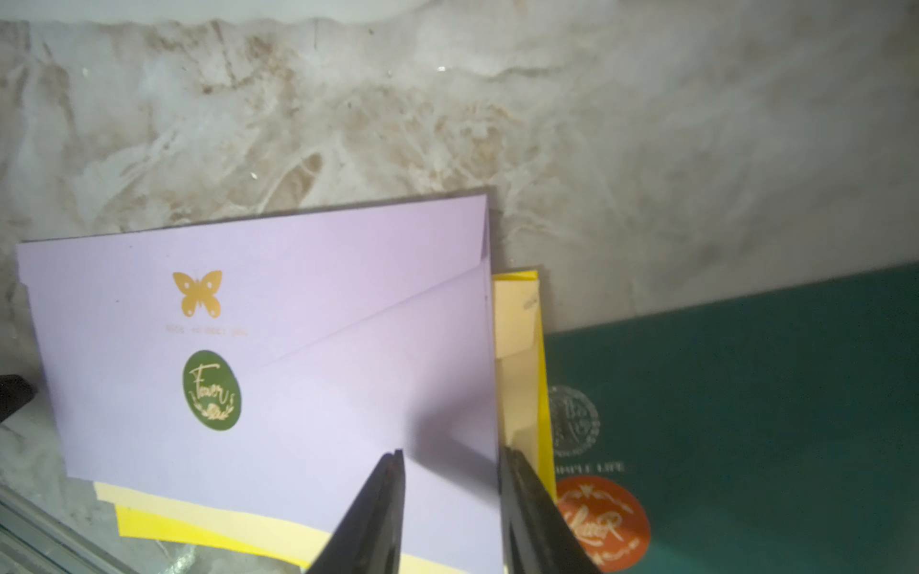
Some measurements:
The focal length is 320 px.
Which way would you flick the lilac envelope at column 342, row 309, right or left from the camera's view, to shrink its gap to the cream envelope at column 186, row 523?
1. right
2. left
2. left
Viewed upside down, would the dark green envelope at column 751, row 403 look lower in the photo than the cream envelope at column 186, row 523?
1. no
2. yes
2. yes
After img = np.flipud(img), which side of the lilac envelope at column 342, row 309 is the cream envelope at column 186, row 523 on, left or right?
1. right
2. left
2. left
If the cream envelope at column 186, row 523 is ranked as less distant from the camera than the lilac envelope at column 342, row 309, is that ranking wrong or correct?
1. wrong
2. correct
1. wrong
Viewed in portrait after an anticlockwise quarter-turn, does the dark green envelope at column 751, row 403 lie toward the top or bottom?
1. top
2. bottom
1. top
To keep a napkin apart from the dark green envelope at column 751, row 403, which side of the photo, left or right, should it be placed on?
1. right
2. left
2. left
